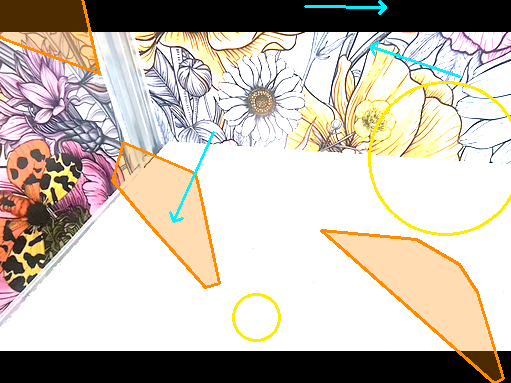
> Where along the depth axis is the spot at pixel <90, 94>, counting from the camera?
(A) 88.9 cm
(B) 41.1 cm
(B)
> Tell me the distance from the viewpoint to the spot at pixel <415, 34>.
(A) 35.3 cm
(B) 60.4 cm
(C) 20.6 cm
(A)
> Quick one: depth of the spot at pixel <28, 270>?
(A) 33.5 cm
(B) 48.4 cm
(A)
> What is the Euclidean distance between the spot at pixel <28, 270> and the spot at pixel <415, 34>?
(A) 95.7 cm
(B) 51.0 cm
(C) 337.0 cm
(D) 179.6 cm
(B)
